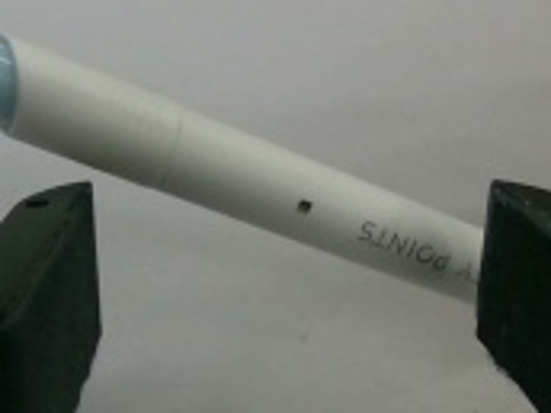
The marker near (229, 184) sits 10.3 cm from the camera.
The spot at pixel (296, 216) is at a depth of 10.5 cm.
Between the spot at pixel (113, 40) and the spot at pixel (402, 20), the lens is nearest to the spot at pixel (113, 40).
